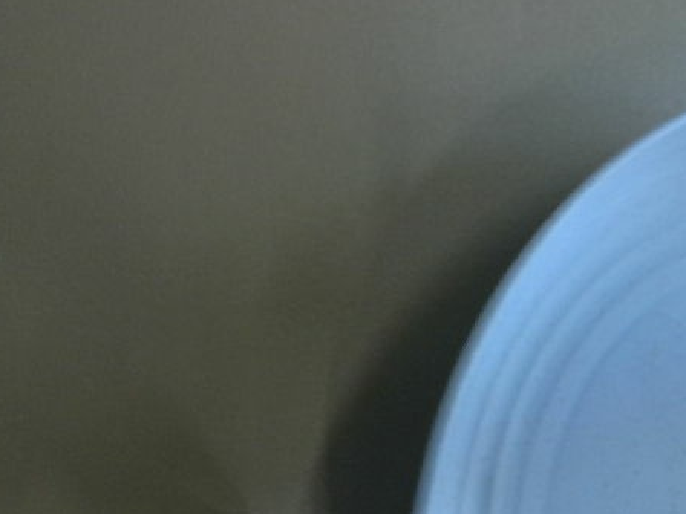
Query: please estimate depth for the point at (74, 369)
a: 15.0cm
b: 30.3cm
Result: a
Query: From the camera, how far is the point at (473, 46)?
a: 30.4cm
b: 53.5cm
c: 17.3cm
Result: c
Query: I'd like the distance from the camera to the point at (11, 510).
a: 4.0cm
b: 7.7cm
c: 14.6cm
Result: c
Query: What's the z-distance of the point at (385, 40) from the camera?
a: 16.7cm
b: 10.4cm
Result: a
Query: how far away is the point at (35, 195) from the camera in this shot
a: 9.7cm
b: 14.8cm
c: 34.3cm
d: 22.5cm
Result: b
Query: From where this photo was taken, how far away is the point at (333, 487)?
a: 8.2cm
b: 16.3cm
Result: b
